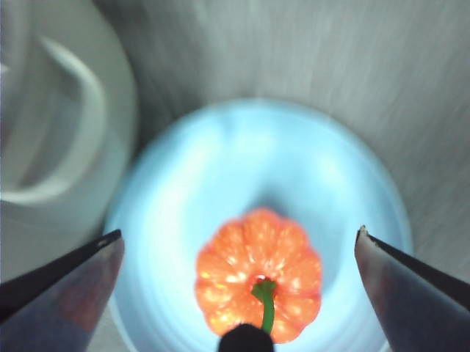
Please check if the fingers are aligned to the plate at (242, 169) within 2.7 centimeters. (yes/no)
yes

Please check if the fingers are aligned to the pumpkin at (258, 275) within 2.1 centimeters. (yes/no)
no

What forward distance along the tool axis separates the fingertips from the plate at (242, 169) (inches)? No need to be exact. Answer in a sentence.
To be level with the plate at (242, 169), the gripper must still advance 5 inches.

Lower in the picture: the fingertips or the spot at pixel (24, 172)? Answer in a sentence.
The fingertips are lower in the picture.

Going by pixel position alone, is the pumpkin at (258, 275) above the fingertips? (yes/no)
No.

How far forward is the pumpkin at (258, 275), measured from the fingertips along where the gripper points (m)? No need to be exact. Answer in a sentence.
The remaining forward travel before the fingers are even with the pumpkin at (258, 275) is 0.04 meters.

